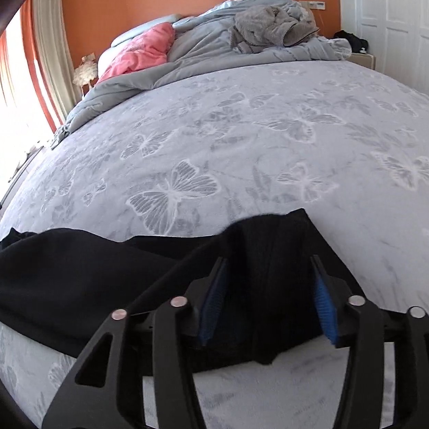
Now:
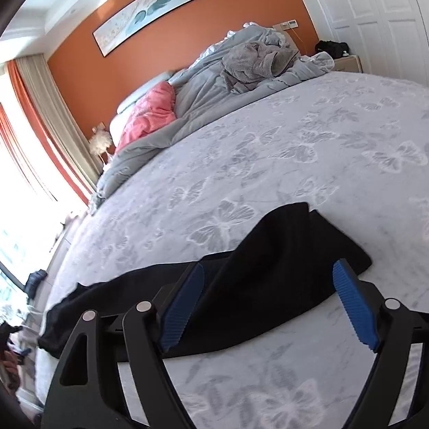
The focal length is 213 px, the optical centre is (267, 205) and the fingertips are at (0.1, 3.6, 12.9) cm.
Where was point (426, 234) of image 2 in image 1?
out of view
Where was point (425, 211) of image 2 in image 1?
out of view
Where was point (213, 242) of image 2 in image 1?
[155, 216]
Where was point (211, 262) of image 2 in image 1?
[153, 256]
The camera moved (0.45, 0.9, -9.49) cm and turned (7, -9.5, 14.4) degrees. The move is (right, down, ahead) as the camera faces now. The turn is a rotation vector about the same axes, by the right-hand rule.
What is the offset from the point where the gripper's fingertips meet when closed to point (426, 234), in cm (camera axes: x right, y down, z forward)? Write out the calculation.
Match in image 1: out of view, so can't triangulate
Depth by eye ~ 20.2 cm
Right of the camera ~ 19.1 cm
Down from the camera ~ 3.5 cm
From the fingertips = (right, down, depth) - fingertips = (19.1, 3.5, 20.2) - (0.1, 3.6, 12.9) = (19.0, -0.1, 7.3) cm
If I closed now, would that point be between the fingertips? no
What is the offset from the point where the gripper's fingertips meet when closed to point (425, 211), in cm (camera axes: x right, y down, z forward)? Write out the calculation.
Match in image 1: out of view, so can't triangulate
Depth by eye ~ 22.2 cm
Right of the camera ~ 20.7 cm
Down from the camera ~ 0.8 cm
From the fingertips = (right, down, depth) - fingertips = (20.7, 0.8, 22.2) - (0.1, 3.6, 12.9) = (20.6, -2.8, 9.3) cm
If I closed now, would that point be between the fingertips? no
